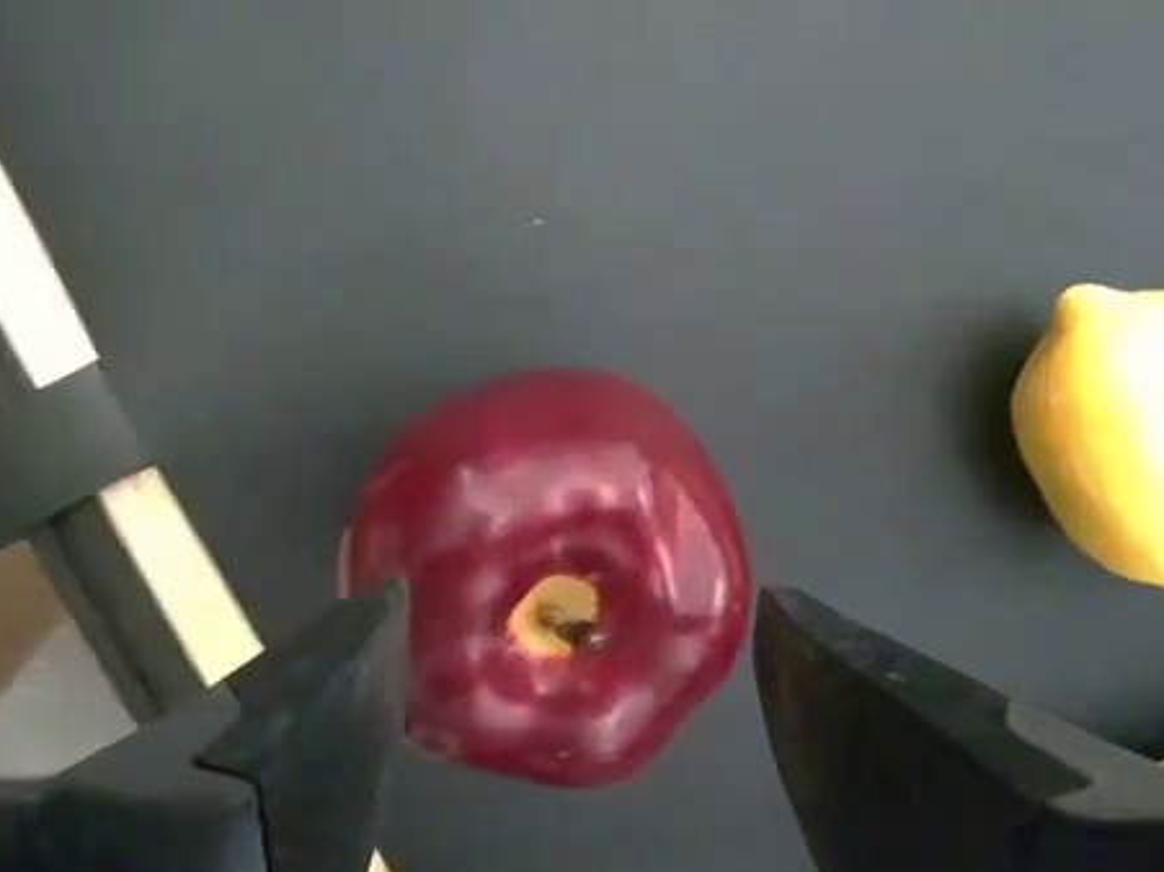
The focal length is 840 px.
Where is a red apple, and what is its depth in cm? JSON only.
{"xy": [548, 574], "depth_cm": 11.9}
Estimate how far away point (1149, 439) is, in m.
0.162
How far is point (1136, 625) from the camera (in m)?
0.212
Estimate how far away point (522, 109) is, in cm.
18.2
